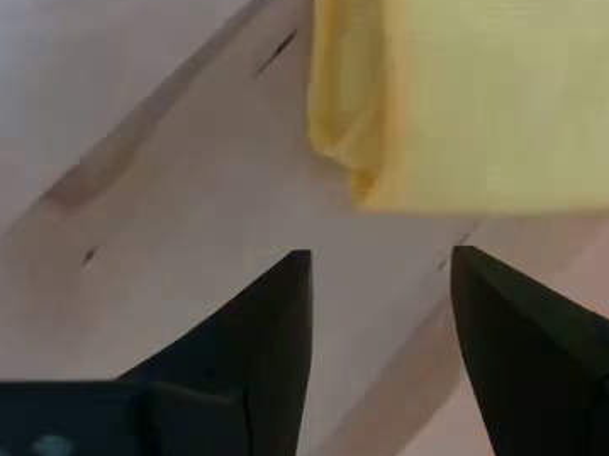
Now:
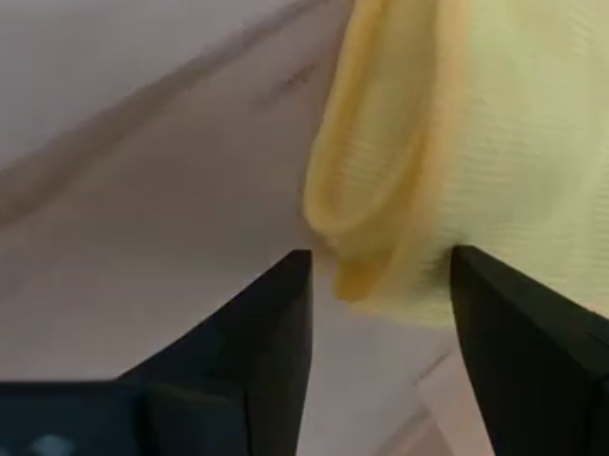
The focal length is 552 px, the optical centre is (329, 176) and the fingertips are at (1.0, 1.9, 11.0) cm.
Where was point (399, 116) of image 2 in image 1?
[374, 52]
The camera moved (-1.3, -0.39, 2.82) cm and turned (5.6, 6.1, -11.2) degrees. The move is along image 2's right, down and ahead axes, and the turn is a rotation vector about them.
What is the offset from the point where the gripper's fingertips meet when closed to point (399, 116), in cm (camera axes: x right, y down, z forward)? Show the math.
Match in image 1: (374, 52)
Lens distortion: small
Corrected for the turn = (374, 52) rotated by (-5.6, -6.1, 11.2) degrees = (333, 113)
Parallax in x = 333 - 399 = -66 px
Pixels from centre = 333 - 329 = 4 px
Depth = (focal length * move right - pixels from centre * move ahead) / parallax = (552 * (-1.3) - 4 * 2.82) / (-66) = (-717.6 - 11.28) / (-66) = -728.88 / (-66) = 11.0 cm
Right of the camera = (x - centre x) * depth / focal length = (399 - 329) * 11.0 / 552 = 1.4 cm
Down from the camera = (y - centre y) * depth / focal length = (116 - 176) * 11.0 / 552 = -1.2 cm
Offset = (right, down, depth) - fingertips = (1.4, -1.2, 11.0) - (1.0, 1.9, 11.0) = (0.4, -3.1, 0.0) cm
Between the fingers? no
